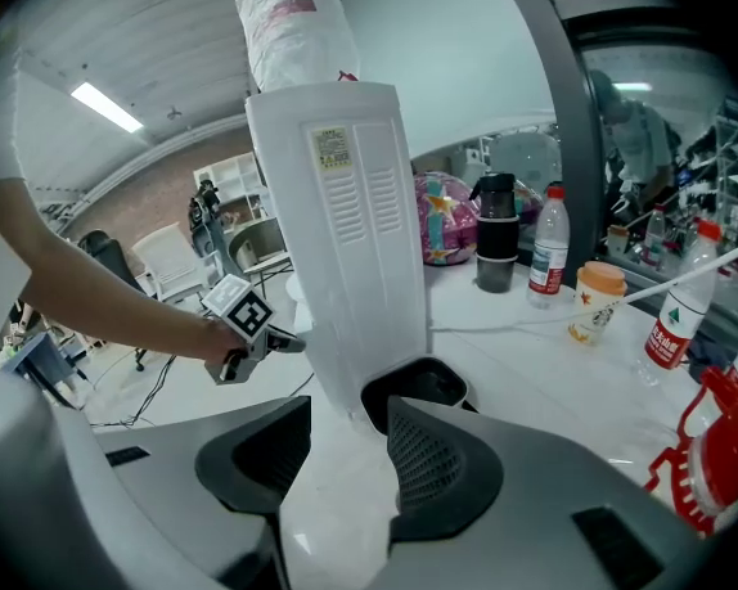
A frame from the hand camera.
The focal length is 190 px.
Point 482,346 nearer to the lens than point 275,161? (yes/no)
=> No.
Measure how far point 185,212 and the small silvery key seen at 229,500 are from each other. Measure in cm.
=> I don't see the small silvery key anywhere in the frame.
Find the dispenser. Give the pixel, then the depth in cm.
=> 345,226, 35.5 centimetres
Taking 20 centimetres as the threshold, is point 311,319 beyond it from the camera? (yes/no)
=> Yes.
